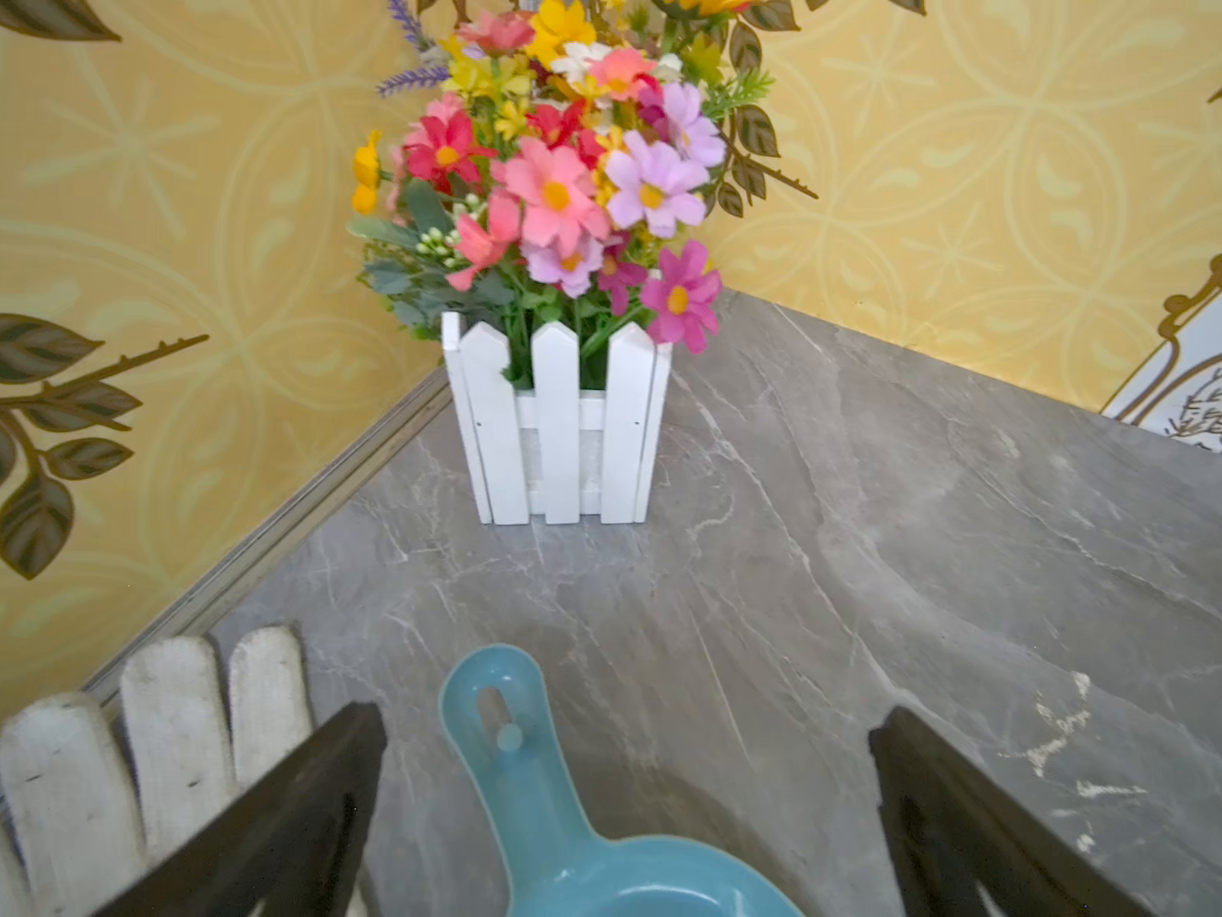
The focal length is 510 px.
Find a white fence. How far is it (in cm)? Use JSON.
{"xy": [559, 444], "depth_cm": 23.5}
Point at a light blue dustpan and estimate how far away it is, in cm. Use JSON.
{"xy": [574, 873], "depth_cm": 17.0}
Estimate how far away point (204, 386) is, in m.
0.261
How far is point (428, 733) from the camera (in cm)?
21.3
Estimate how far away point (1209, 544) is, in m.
0.300
